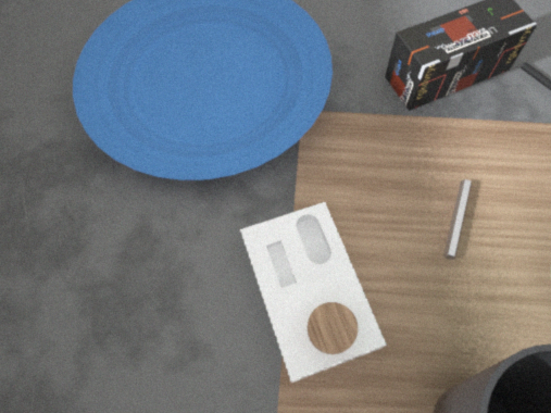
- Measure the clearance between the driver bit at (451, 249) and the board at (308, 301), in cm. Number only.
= 7
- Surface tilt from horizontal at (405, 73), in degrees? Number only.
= 90
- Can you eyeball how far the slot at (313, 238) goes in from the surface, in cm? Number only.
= 1
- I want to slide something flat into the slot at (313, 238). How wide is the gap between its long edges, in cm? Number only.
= 2
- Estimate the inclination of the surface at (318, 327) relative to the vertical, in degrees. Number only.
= 90
